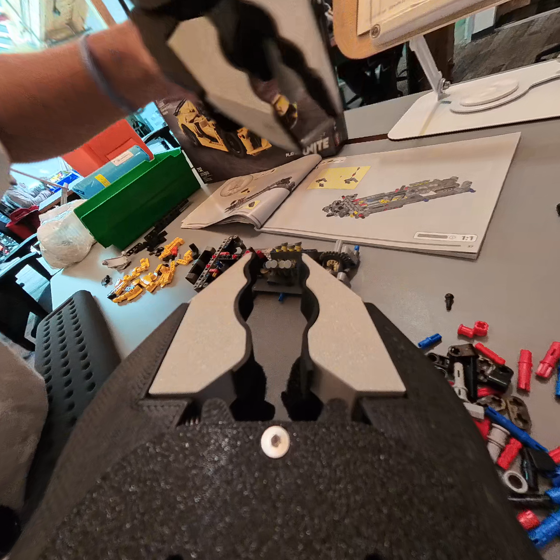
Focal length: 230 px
Which one is farther, camera-wise: the green bin seen at (136, 200) or the spot at pixel (22, 132)? Answer in a sentence.
Answer: Given the green bin seen at (136, 200) and the spot at pixel (22, 132), the farther one from the lens is the green bin seen at (136, 200).
Which one is farther, camera-wise: the partly built dark chassis seen at (281, 266) or the open instruction booklet seen at (379, 197)? Answer in a sentence.
Answer: Given the partly built dark chassis seen at (281, 266) and the open instruction booklet seen at (379, 197), the farther one from the lens is the open instruction booklet.
Which one is farther, camera-wise: the spot at pixel (8, 525) or the black chair seen at (72, 333)? Answer in a sentence.
Answer: Given the spot at pixel (8, 525) and the black chair seen at (72, 333), the farther one from the lens is the black chair seen at (72, 333).
Which one is farther, camera-wise: the spot at pixel (115, 151) or the spot at pixel (156, 405)? Answer in a sentence.
Answer: Given the spot at pixel (115, 151) and the spot at pixel (156, 405), the farther one from the lens is the spot at pixel (115, 151).
Which one is farther, camera-wise: the spot at pixel (359, 82) or the spot at pixel (188, 252)? Answer in a sentence.
Answer: Given the spot at pixel (359, 82) and the spot at pixel (188, 252), the farther one from the lens is the spot at pixel (359, 82).
